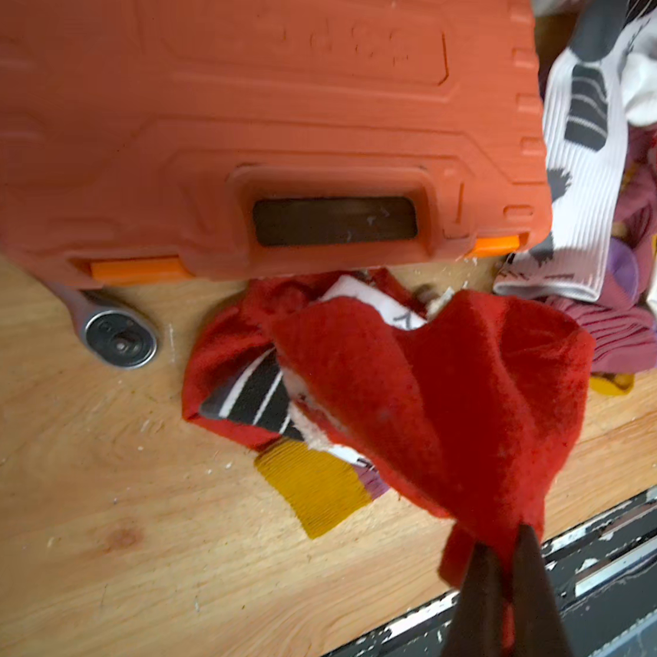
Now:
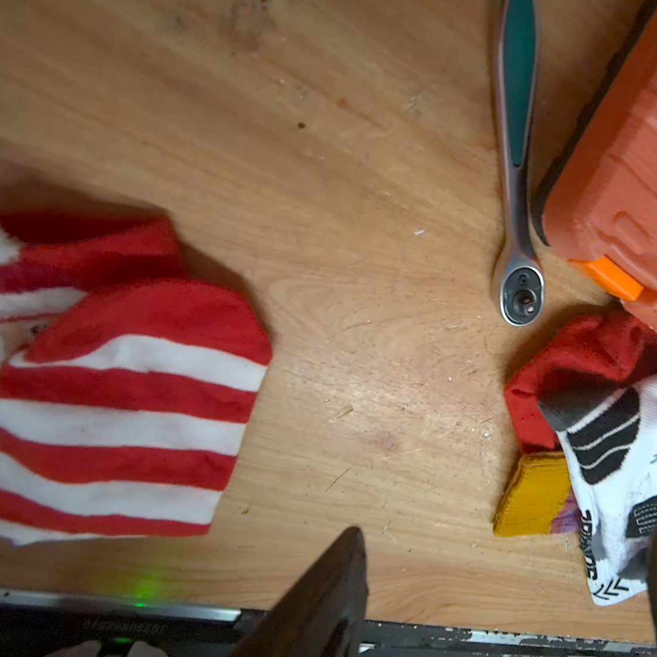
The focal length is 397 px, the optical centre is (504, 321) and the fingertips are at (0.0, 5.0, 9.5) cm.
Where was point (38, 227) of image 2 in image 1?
out of view
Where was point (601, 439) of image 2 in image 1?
[265, 401]
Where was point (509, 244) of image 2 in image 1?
[78, 309]
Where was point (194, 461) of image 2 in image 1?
out of view
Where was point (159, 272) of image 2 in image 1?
out of view
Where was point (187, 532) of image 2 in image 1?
out of view
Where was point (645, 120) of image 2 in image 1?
out of view
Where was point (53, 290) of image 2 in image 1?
out of view
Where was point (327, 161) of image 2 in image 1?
out of view
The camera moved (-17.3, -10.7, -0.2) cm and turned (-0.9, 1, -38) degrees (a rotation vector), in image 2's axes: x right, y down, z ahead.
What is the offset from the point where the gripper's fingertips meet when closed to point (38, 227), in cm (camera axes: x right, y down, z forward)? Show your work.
In image 1: out of view, so can't triangulate
Estimated depth ≈ 14.5 cm
Right of the camera ≈ -17.1 cm
Down from the camera ≈ -3.2 cm
From the fingertips = (right, down, depth) - fingertips = (-17.1, -3.2, 14.5) - (0.0, 5.0, 9.5) = (-17.1, -8.2, 5.0) cm
If I closed now, would that point be between the fingertips? no
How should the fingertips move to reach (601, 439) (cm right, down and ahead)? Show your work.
In image 1: (265, 401)
Lens distortion: small
Without the rotation = (265, 401) rotated by (0.9, -1, 38) degrees = (259, 228)
Shift in x = 259 - 601 = -342 px
Pixels from centre = 259 - 504 = -245 px
Depth = (focal length · move right - pixels from centre · move ahead) / shift = (397 · (-17.3) - (-245) · (-0.2)) / (-342) = (-6868.1 - 49) / (-342) = -6917.1 / (-342) = 20.2 cm
Right of the camera ≈ 4.9 cm
Down from the camera ≈ 5.6 cm
From the fingertips = (right, down, depth) - fingertips = (4.9, 5.6, 20.2) - (0.0, 5.0, 9.5) = (4.9, 0.6, 10.7) cm
If I closed now, would that point be between the fingertips? no
